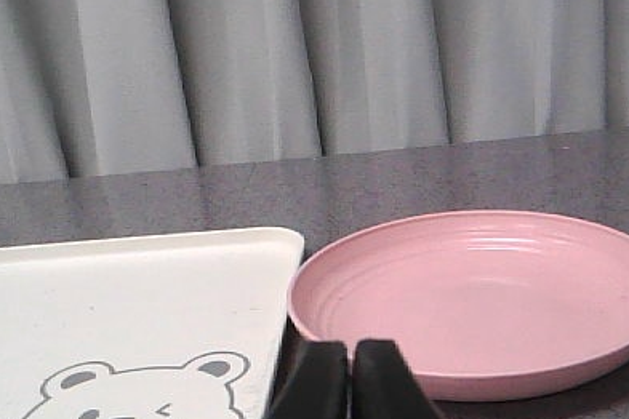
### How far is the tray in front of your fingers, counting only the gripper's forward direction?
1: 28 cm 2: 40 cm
1

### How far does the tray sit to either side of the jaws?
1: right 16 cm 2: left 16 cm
2

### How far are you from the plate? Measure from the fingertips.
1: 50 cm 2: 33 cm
2

